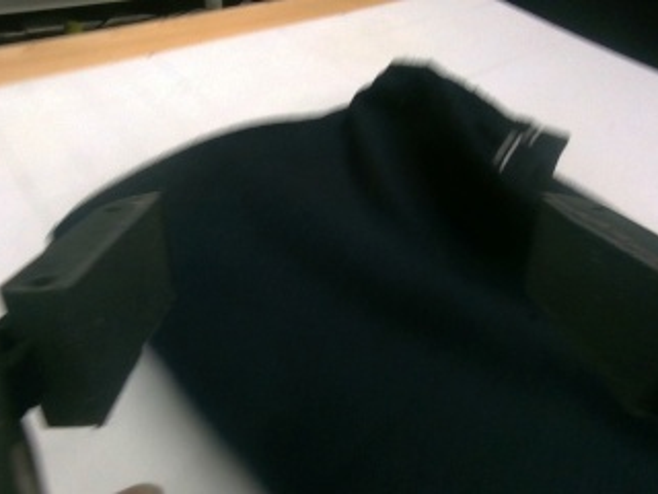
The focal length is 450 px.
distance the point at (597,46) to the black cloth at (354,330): 495 mm
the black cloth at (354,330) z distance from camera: 178 mm
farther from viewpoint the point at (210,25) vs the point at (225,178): the point at (210,25)
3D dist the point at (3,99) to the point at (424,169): 265 mm
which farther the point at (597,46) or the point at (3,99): the point at (597,46)
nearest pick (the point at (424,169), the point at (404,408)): the point at (404,408)
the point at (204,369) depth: 166 mm
